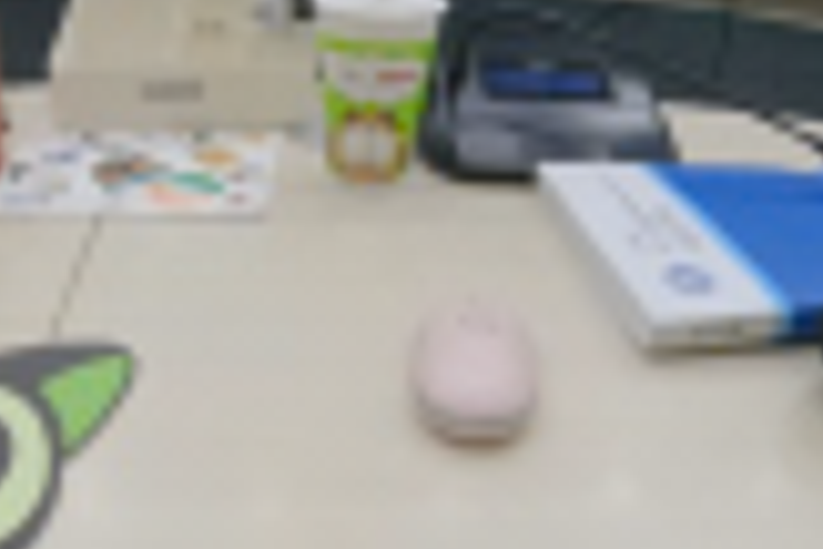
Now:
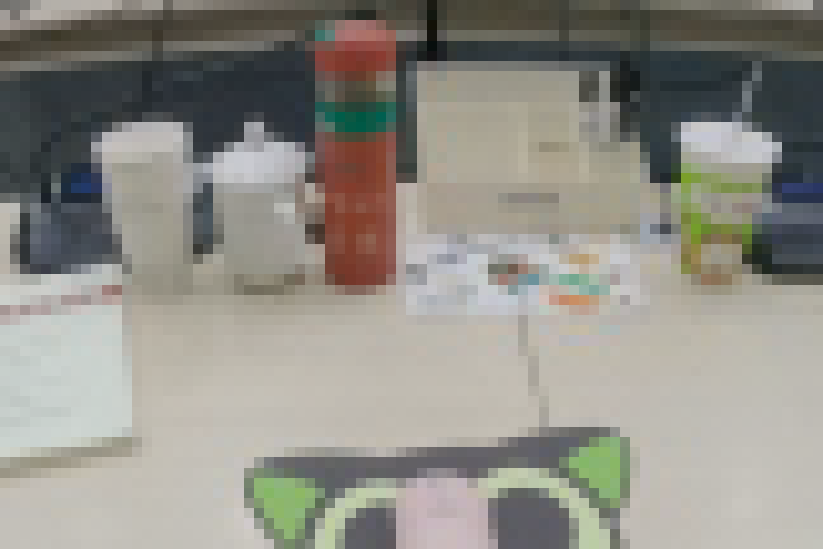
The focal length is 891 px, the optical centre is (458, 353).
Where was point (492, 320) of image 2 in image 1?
[66, 219]
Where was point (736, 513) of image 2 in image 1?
[245, 467]
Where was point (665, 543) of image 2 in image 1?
[122, 500]
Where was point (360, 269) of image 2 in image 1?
out of view
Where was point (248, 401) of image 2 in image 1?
out of view
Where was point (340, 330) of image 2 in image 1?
out of view
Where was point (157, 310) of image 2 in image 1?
out of view
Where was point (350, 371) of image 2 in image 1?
out of view
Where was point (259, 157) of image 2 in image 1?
out of view
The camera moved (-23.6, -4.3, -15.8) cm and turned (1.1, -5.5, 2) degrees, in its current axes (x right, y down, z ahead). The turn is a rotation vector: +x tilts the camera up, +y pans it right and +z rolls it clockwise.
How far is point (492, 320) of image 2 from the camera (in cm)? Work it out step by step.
Match in image 1: (66, 219)
Lens distortion: too large to triangulate
Depth: about 72.9 cm
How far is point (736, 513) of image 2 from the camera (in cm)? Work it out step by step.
Match in image 1: (245, 467)
Lens distortion: too large to triangulate
Depth: about 55.2 cm
